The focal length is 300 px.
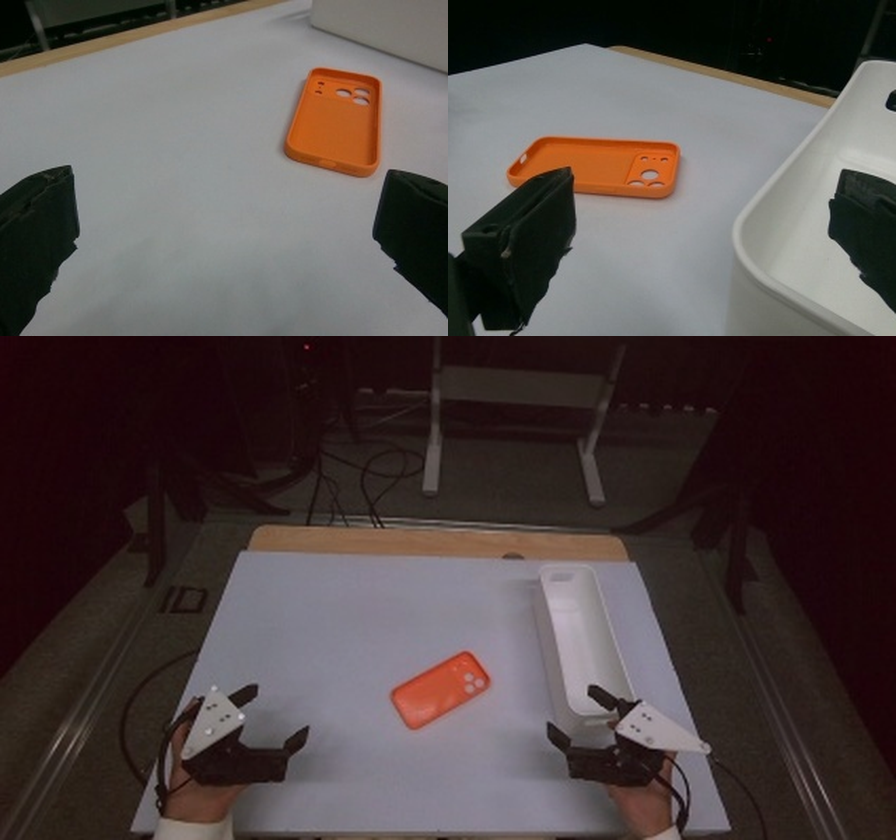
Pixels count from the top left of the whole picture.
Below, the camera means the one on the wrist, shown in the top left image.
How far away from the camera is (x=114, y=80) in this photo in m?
0.350

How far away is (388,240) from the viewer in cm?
8.7

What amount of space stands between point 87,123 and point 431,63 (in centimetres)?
40.5

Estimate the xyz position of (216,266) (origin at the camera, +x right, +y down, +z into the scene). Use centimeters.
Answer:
(-0.5, 6.2, 19.0)

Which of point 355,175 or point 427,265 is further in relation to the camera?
point 355,175

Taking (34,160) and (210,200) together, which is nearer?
(210,200)

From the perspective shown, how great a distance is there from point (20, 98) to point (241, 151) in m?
0.253

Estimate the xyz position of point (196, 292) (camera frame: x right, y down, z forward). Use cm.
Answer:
(-1.6, 7.3, 17.7)

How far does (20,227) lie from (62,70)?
0.370 m

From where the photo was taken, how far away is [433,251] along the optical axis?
7.5 centimetres

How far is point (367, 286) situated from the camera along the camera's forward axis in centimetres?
18.7

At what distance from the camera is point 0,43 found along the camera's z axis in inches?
58.07

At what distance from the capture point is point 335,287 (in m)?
0.185

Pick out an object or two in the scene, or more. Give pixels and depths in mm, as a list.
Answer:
- white tray (405,27): 388 mm

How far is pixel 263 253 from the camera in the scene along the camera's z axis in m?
0.198

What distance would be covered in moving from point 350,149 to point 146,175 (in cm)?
17.8

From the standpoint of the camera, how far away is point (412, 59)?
40.0cm

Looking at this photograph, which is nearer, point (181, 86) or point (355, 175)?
point (355, 175)
